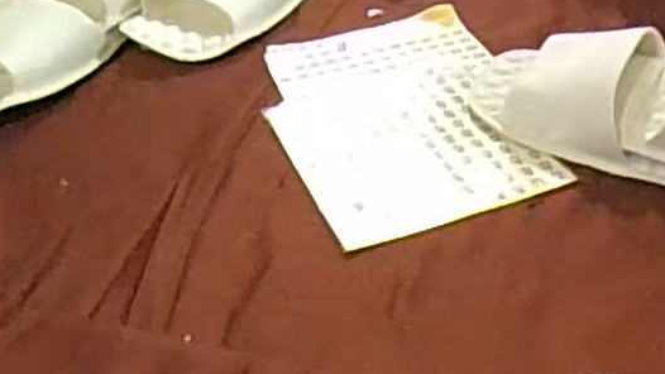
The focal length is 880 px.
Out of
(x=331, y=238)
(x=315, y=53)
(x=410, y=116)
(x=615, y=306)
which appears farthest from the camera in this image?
(x=315, y=53)

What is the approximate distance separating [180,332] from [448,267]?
0.16 metres

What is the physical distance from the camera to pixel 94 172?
618 millimetres

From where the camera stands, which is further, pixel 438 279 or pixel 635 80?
pixel 635 80

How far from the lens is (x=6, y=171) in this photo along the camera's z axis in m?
0.63

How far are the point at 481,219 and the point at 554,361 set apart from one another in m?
0.12

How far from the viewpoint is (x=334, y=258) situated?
52.7cm

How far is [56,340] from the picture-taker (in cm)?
49.3

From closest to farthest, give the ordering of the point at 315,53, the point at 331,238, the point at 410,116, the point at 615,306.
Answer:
the point at 615,306, the point at 331,238, the point at 410,116, the point at 315,53

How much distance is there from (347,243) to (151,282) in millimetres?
120

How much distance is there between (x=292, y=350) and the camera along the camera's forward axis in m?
0.47

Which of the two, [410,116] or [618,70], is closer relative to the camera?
[618,70]

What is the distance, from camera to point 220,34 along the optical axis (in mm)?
723

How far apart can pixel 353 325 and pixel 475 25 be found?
358 millimetres

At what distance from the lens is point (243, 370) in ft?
1.52

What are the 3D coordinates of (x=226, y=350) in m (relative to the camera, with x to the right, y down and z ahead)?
(-0.057, 0.088, 0.475)

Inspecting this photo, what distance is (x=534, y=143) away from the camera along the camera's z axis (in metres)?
0.59

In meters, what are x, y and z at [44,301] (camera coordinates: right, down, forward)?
(-0.170, 0.068, 0.519)

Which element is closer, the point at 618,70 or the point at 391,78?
the point at 618,70

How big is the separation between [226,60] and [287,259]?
0.782 feet

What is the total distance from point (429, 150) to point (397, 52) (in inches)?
5.32

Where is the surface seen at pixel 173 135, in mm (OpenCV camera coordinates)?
(-115, -37, 639)

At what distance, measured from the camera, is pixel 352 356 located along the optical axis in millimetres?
464
